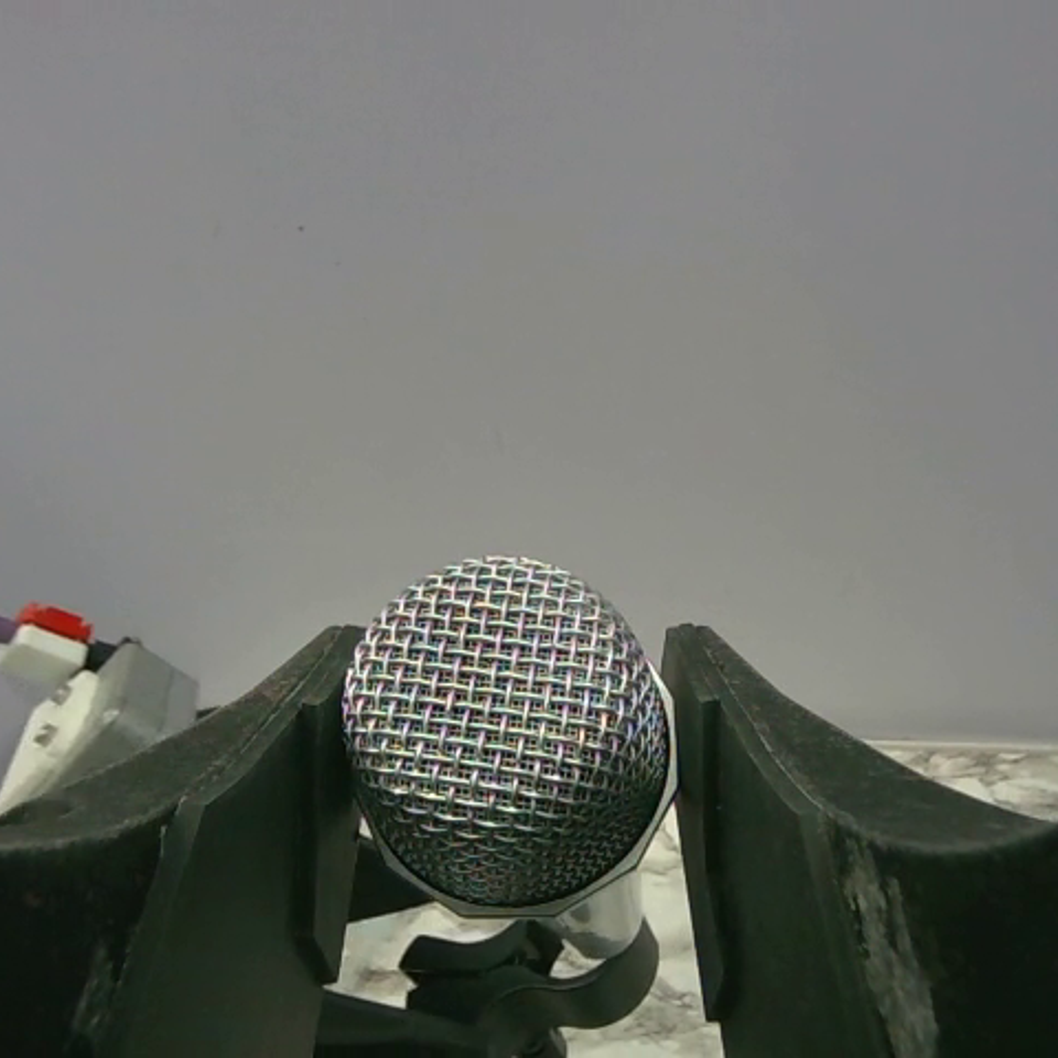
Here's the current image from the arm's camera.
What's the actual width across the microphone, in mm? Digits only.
47

